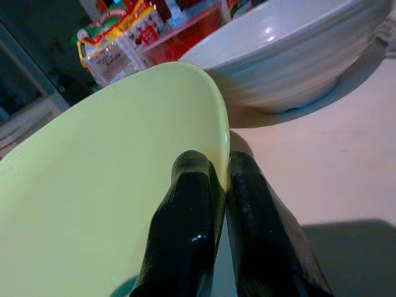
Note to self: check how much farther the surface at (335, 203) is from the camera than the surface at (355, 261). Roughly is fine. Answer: Estimated 2cm.
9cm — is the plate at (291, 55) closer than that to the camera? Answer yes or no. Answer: no
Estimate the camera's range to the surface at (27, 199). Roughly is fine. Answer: Maybe 21cm.
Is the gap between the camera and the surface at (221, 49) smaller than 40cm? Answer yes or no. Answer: yes
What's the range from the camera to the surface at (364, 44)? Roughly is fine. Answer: The camera is 14cm from the surface at (364, 44).
